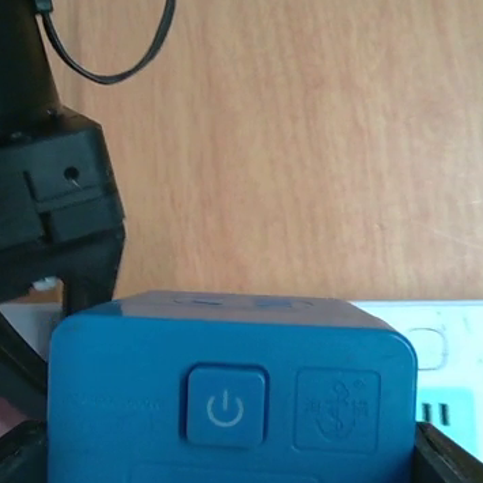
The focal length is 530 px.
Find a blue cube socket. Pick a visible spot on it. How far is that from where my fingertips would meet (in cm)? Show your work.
Where the fingertips would meet: pixel (225, 451), depth ~ 9.5 cm
Blue cube socket: pixel (230, 433), depth ~ 8.1 cm
Forward = object depth - fingertip depth = 8.1 - 9.5 = -1.4 cm
Right of the fingertips ~ 0.1 cm
Down from the fingertips ~ -0.8 cm
Straight-line distance = sqrt(forward**2 + right**2 + down**2) = sqrt((-1.4)**2 + 0.1**2 + (-0.8)**2) = 1.6 cm
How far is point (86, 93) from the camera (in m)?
0.251
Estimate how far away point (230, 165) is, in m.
0.243
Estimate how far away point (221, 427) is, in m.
0.081
